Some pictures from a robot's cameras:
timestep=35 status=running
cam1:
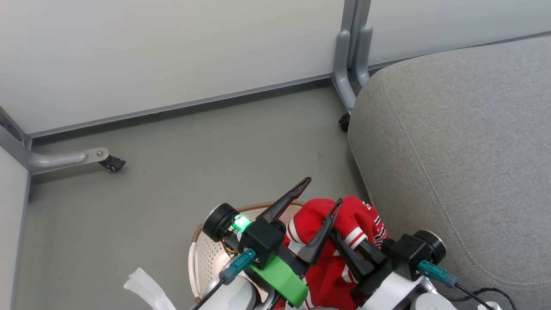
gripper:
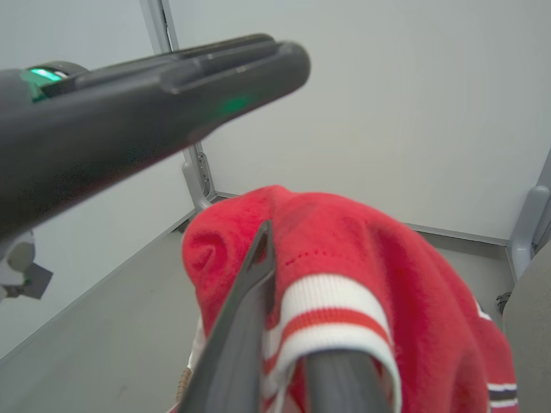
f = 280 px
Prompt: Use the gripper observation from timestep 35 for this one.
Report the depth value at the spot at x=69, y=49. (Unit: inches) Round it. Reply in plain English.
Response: The spot at x=69, y=49 lies at roughly 22 inches from the camera.

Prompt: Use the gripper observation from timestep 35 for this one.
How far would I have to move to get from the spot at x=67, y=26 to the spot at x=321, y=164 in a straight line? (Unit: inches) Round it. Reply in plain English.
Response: The spot at x=321, y=164 lies at a distance from the spot at x=67, y=26 of about 26 inches.

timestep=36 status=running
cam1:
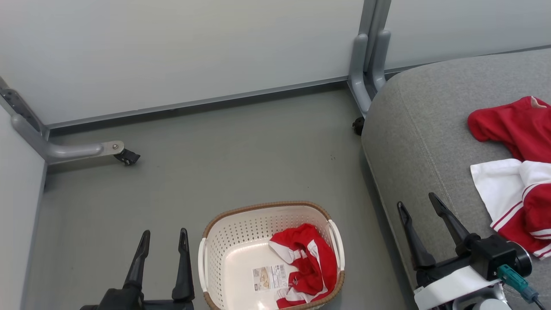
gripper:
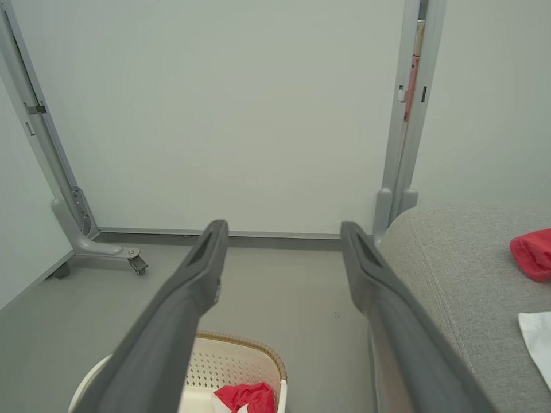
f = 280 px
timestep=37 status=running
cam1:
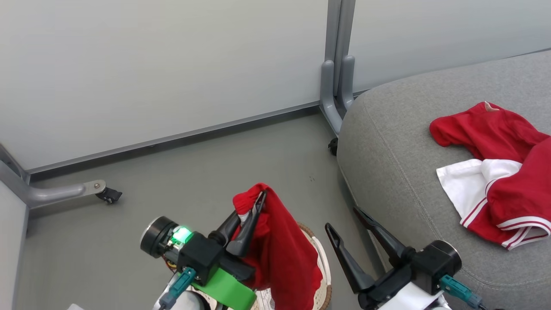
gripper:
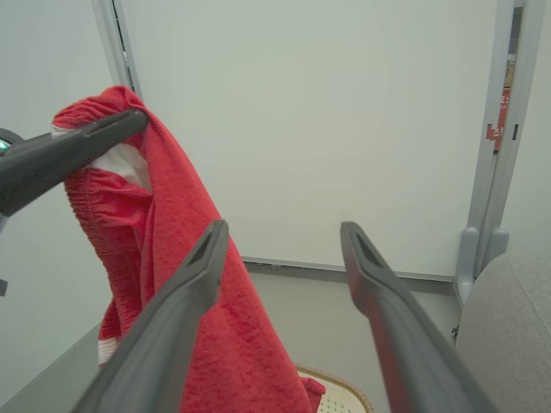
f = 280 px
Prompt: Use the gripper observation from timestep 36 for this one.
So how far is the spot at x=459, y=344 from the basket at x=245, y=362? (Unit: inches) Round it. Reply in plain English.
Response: distance from the spot at x=459, y=344 to the basket at x=245, y=362 is roughly 14 inches

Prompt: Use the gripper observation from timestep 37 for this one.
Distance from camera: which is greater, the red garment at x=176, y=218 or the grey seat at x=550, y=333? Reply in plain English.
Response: Between the red garment at x=176, y=218 and the grey seat at x=550, y=333, the one lying at greater depth is the grey seat.

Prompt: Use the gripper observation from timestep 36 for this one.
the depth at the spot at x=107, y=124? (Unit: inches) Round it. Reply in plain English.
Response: The spot at x=107, y=124 appears at a camera distance of 31 inches.

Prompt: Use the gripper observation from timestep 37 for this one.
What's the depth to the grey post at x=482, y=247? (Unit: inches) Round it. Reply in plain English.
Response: The distance between the lens and the grey post at x=482, y=247 is 28 inches.

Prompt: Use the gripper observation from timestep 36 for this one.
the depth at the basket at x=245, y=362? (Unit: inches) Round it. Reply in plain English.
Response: The distance between the lens and the basket at x=245, y=362 is 19 inches.

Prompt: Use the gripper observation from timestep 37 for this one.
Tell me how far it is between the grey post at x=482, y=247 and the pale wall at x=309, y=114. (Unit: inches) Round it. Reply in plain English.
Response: The estimated distance from the pale wall at x=309, y=114 to the grey post at x=482, y=247 is 22 inches.

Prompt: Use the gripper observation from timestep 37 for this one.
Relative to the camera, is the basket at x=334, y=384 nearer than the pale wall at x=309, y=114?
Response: Yes

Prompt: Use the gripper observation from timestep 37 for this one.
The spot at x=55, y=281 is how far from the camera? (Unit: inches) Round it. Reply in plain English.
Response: The depth at the spot at x=55, y=281 is 26 inches.

